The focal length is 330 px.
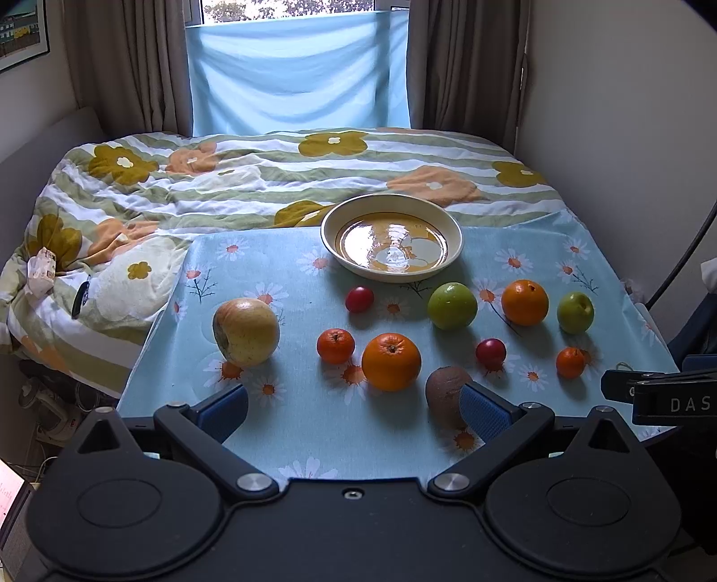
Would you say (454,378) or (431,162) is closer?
(454,378)

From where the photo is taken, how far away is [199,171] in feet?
3.60

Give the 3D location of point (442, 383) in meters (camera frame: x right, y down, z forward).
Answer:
(0.081, 0.066, 0.290)

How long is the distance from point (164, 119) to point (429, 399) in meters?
1.76

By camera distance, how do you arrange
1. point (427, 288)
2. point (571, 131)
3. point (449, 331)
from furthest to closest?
point (571, 131), point (427, 288), point (449, 331)

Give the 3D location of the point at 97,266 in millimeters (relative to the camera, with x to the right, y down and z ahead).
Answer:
(-740, -128, 751)

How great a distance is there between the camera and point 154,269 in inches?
28.35

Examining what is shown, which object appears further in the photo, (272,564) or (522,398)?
(522,398)

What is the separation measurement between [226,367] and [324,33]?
1.60 meters

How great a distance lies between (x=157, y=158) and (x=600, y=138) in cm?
171.1

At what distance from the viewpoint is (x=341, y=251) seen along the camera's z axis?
45.2 cm

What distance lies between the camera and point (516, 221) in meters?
0.81

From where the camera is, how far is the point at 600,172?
32.94 inches

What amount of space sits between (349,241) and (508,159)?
3.505 feet

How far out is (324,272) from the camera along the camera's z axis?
0.44m

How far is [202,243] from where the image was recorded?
0.49 m

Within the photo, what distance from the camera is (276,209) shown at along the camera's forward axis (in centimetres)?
89.1
